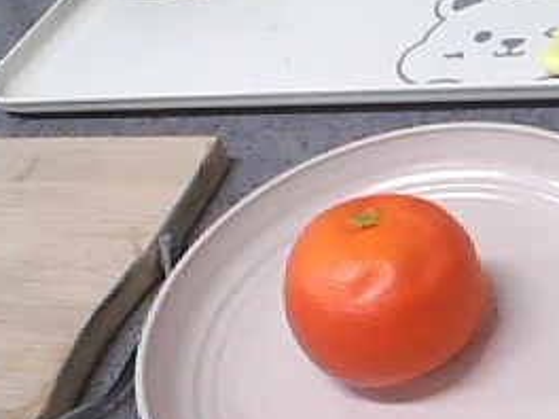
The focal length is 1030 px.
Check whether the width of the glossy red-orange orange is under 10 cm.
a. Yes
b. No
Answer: a.
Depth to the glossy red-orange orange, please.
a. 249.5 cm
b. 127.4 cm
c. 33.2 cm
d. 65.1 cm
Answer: c.
